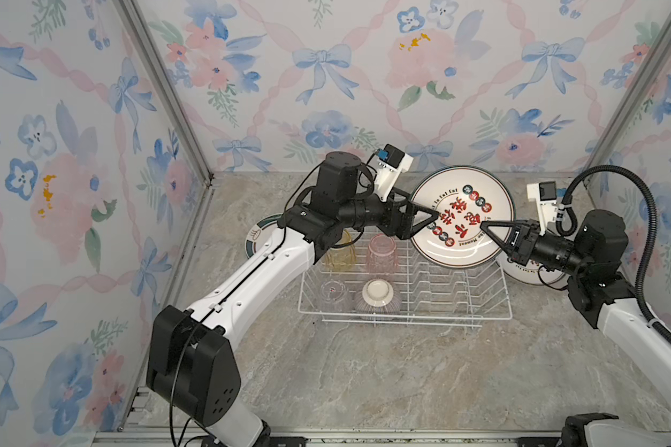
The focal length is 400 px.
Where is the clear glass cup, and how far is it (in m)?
(332, 290), 0.861 m
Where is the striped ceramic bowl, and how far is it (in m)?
(378, 293), 0.893 m
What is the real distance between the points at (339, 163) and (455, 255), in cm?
30.0
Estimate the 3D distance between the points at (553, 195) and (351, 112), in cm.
61.2
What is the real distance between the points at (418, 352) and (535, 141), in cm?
70.7
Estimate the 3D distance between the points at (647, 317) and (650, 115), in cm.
68.2
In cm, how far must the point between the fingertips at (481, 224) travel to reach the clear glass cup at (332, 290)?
34.4
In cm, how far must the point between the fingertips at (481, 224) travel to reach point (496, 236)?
3.5
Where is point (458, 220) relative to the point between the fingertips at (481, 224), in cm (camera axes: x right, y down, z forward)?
-4.5, -0.8, -0.3
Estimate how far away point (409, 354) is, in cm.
88.3
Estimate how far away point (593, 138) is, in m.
1.159
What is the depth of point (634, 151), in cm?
106.6
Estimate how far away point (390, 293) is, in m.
0.897
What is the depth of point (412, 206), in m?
0.661
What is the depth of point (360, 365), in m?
0.871
